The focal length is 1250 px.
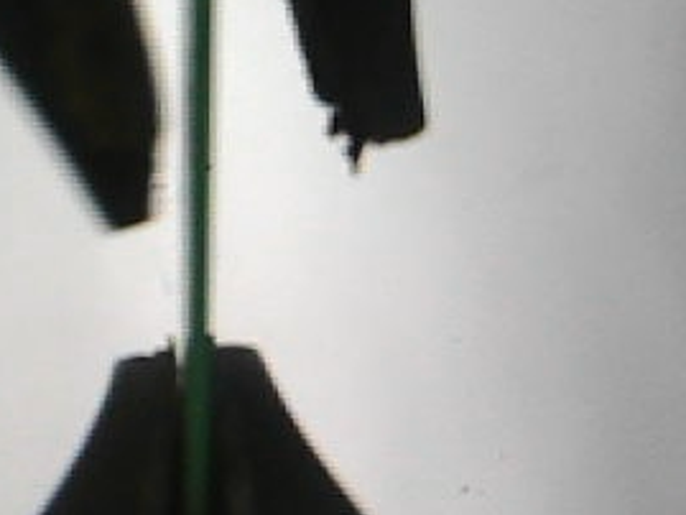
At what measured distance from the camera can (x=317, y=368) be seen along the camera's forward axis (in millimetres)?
275

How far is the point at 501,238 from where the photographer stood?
0.908 ft

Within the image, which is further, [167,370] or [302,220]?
[302,220]

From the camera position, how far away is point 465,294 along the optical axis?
0.900 ft

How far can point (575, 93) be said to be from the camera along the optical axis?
0.28 metres

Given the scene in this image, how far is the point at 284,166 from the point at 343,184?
15mm

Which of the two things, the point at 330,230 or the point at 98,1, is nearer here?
the point at 98,1

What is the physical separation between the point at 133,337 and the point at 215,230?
3.1cm

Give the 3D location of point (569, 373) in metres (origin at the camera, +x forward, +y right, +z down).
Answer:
(0.266, 0.045, 0.022)

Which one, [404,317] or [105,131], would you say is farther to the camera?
[404,317]

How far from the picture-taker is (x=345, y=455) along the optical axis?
10.58 inches

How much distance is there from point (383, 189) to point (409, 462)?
0.193 ft

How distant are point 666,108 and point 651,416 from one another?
0.07 metres

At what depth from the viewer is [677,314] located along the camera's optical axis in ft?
0.87

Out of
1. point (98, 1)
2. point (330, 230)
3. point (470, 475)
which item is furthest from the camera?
point (330, 230)

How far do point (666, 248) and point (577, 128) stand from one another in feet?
0.10

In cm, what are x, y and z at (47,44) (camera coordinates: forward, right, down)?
(8.7, -2.1, -1.5)

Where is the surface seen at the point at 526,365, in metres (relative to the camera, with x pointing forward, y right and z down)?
(0.268, 0.037, 0.021)

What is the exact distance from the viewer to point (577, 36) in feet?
0.94

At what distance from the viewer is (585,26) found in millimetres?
288

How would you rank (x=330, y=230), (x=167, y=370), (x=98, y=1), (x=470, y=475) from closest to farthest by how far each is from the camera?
(x=98, y=1), (x=167, y=370), (x=470, y=475), (x=330, y=230)

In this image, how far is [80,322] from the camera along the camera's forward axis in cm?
28.7

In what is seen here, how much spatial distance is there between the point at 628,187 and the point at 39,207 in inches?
5.27
